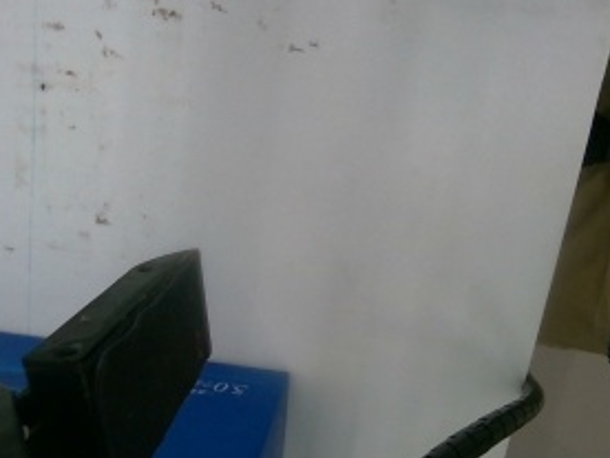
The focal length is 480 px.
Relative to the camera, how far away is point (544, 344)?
39.1cm

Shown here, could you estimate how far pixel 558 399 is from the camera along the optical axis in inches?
34.26

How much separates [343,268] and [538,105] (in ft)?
0.45

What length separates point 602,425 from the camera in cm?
86.9

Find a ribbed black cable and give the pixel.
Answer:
[460, 445]

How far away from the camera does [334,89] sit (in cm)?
25.7

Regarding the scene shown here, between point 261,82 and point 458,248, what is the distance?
0.14 metres

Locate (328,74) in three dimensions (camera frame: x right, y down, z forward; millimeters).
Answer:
(13, -82, 257)

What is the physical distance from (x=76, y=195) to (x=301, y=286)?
0.14 m

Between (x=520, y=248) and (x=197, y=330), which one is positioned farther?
(x=520, y=248)

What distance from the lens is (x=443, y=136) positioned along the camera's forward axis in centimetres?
25.4

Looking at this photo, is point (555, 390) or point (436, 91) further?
point (555, 390)

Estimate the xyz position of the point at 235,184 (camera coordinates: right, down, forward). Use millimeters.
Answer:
(-38, -24, 273)

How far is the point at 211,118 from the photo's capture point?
0.27m

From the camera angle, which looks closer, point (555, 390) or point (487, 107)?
point (487, 107)

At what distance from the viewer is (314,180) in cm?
26.7

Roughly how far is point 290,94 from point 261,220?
0.07m

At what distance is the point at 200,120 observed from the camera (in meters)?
0.27
